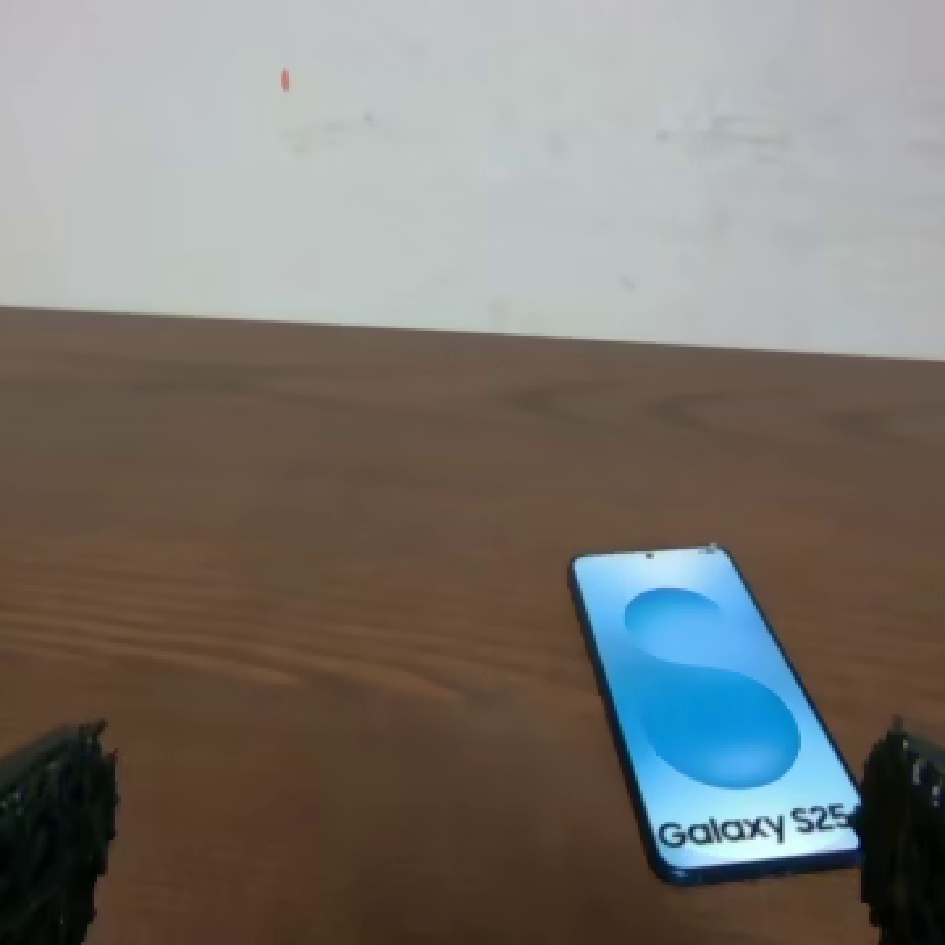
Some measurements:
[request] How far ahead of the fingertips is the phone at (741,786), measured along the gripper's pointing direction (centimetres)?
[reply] 14.0
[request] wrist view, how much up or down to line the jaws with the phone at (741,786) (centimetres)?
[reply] down 14.7
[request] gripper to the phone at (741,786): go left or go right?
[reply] right
